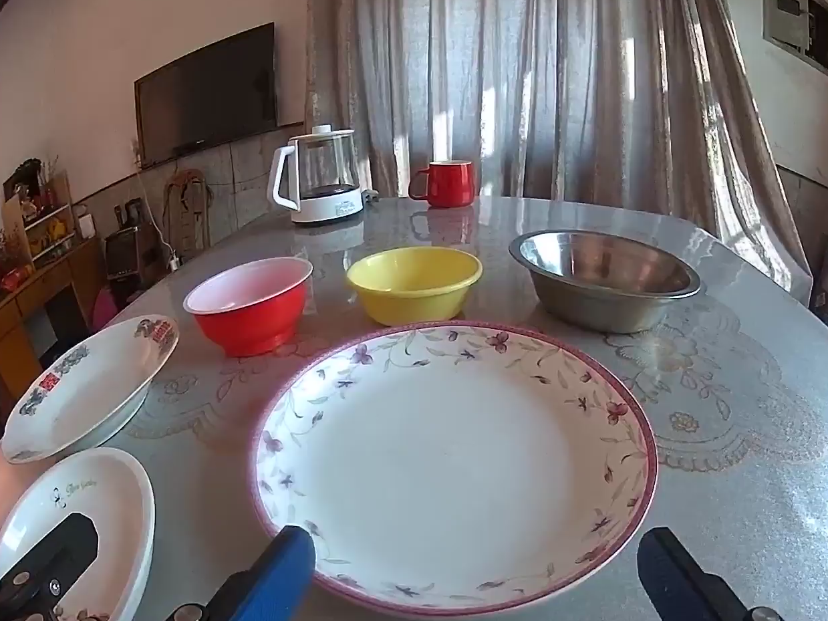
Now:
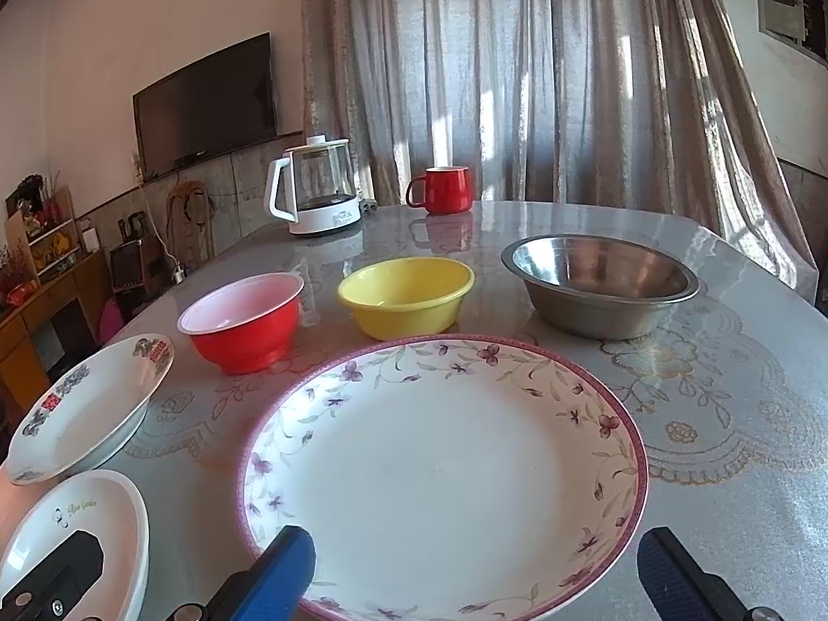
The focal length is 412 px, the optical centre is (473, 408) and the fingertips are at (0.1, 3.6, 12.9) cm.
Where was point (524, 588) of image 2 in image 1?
[540, 566]
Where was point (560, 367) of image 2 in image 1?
[568, 356]
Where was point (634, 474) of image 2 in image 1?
[643, 458]
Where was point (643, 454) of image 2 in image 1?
[652, 439]
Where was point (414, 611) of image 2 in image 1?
[431, 588]
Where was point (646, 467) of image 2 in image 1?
[655, 451]
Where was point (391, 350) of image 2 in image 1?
[401, 335]
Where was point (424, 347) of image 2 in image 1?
[433, 332]
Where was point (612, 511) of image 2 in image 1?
[622, 493]
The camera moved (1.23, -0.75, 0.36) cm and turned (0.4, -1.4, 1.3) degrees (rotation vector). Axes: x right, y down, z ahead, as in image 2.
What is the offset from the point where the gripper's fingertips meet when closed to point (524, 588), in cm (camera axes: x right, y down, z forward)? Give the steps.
In image 1: (540, 566)
Lens distortion: small
Without the rotation = (540, 566) rotated by (-0.4, 1.4, -1.3) degrees = (554, 568)
Disparity in x = 554 - 524 = 30 px
Pixels from centre = 554 - 473 = 81 px
Depth = (focal length * move right - pixels from centre * move ahead) / disparity = (412 * 1.23 - 81 * 0.36) / 30 = (506.76 - 29.16) / 30 = 477.6 / 30 = 15.9 cm
Right of the camera: about 2.1 cm
Down from the camera: about 7.5 cm
From the fingertips = (right, down, depth) - fingertips = (2.1, 7.5, 15.9) - (0.1, 3.6, 12.9) = (2.0, 3.9, 3.0) cm
If I closed now, would that point be between the fingertips? no
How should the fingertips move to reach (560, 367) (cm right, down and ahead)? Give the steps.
In image 1: (568, 356)
Lens distortion: too large to triangulate
Depth: about 25.4 cm
Right of the camera = (x - centre x) * depth / focal length = (560 - 473) * 25.4 / 412 = 5.4 cm
Down from the camera = (y - centre y) * depth / focal length = (367 - 408) * 25.4 / 412 = -2.5 cm
From the fingertips = (right, down, depth) - fingertips = (5.4, -2.5, 25.4) - (0.1, 3.6, 12.9) = (5.3, -6.1, 12.5) cm
If I closed now, would that point be between the fingertips? no
